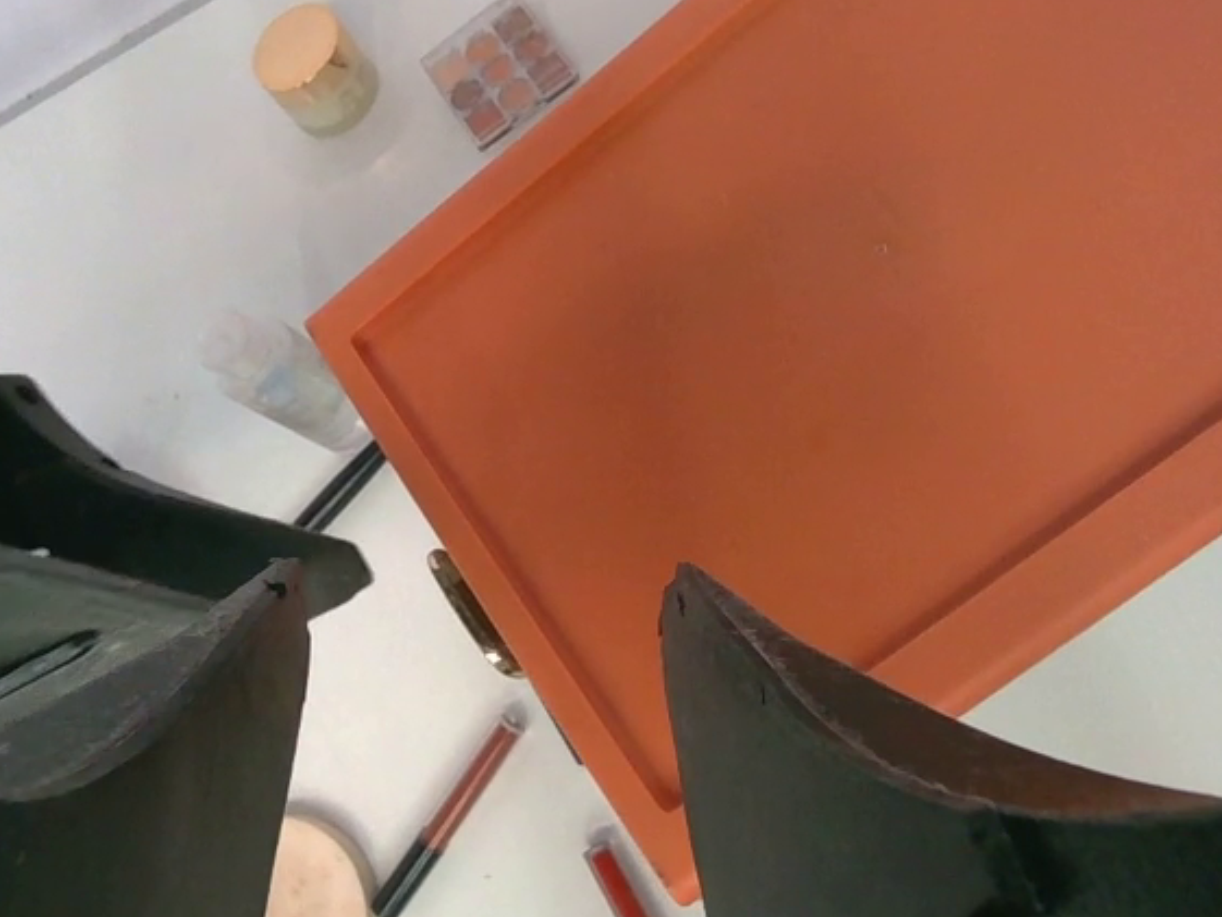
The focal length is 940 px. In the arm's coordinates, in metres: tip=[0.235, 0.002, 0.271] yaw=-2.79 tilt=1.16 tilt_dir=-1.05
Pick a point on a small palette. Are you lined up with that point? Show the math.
Small palette: at (502, 68)
Going straight down, the gripper lands at: (578, 608)
Gap right in the picture ≈ -0.100 m
Gap up in the picture ≈ 0.312 m
Picture right, in the arm's axes = (cos(yaw), sin(yaw)) = (cos(-2.79), sin(-2.79)) = (-0.939, -0.344)
Picture up, in the arm's axes = (-sin(yaw), cos(yaw)) = (0.344, -0.939)
Move = gap right · picture right + gap up · picture up = -0.100 · (-0.939, -0.344) + 0.312 · (0.344, -0.939) = (0.201, -0.259) m
New position = tip + move = (0.235, 0.002) + (0.201, -0.259) = (0.436, -0.257) m
Distance to move = √(0.201² + (-0.259)²) = 0.328 m
Lined up (within 0.02 m)? 0.328 ≥ 0.02, so no
